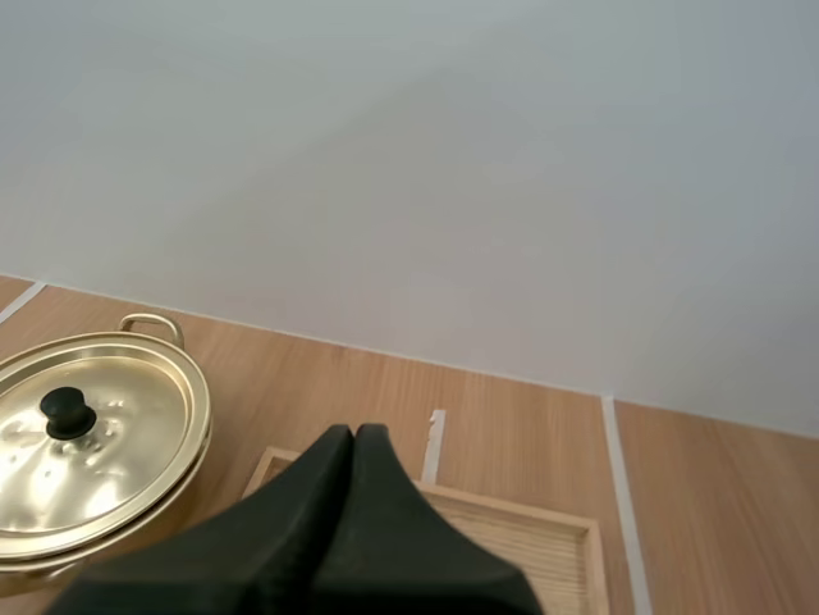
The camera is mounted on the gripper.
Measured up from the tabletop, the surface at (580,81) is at 11.2 in.
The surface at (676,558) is 0.0 in above the tabletop.
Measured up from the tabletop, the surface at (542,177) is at 8.5 in.
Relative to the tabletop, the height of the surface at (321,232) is 5.2 in.
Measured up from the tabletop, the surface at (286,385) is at 0.0 in.
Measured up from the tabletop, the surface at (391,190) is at 7.2 in.
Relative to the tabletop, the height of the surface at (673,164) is 9.5 in.
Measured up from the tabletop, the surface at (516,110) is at 10.2 in.
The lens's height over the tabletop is 14.4 in.
